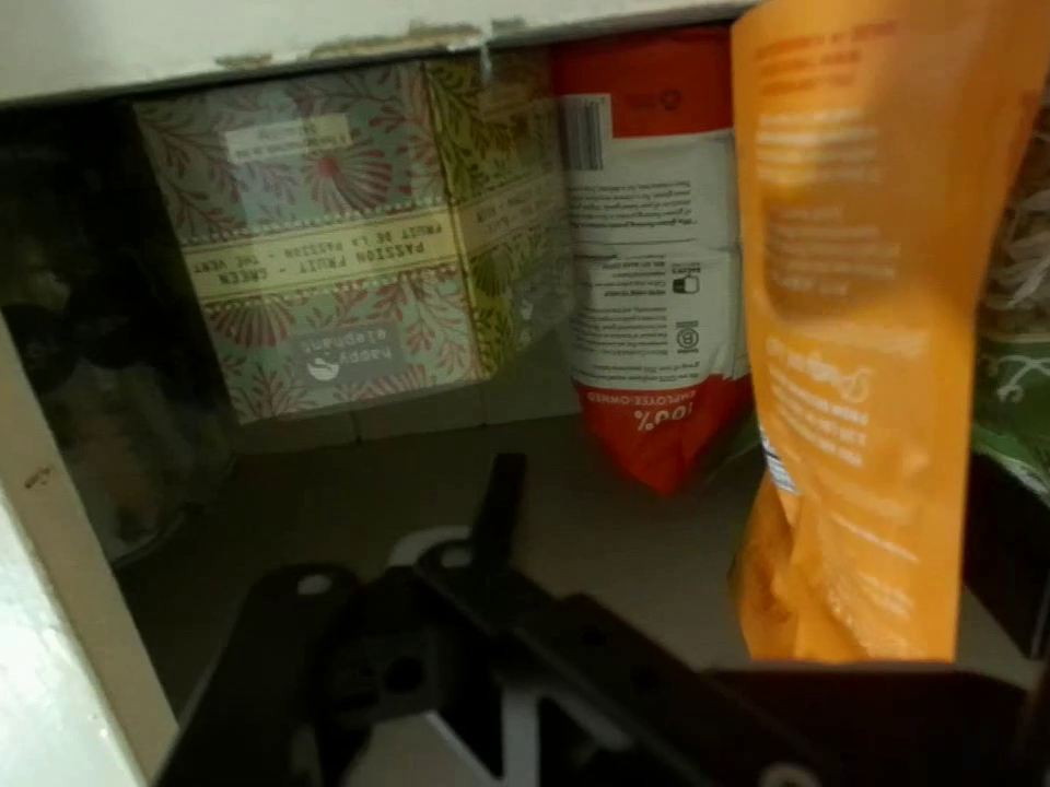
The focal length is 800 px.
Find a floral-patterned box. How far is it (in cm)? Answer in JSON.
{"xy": [361, 184], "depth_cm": 21.8}
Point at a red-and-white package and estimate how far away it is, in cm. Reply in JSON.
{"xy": [657, 348], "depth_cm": 31.9}
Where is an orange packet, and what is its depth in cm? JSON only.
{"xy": [886, 85], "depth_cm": 13.3}
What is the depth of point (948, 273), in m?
0.135
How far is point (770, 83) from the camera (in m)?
0.155
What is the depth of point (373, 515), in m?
0.433
